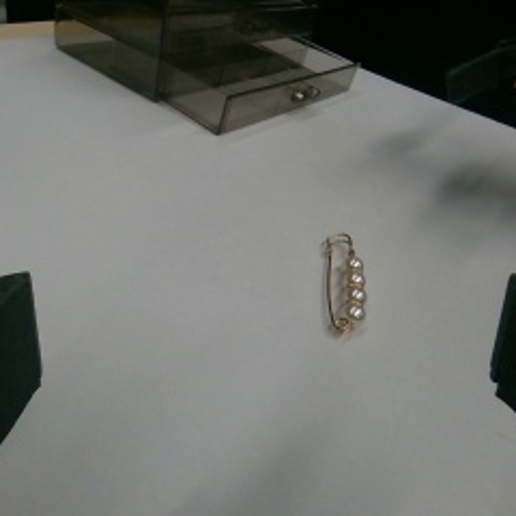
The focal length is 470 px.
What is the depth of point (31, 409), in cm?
16.6
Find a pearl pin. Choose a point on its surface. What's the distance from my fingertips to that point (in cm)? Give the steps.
Where the fingertips would meet: at (263, 289), depth ≈ 11.4 cm
Pearl pin: at (347, 287), depth ≈ 24.4 cm
Ahead = object depth - fingertip depth = 24.4 - 11.4 = 13.0 cm
Right of the fingertips ≈ 5.5 cm
Down from the fingertips ≈ 0.8 cm
Straight-line distance = √(ahead² + right² + down²) = √(13.0² + 5.5² + 0.8²) = 14.1 cm
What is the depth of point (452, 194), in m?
0.365
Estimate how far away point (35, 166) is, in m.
0.278
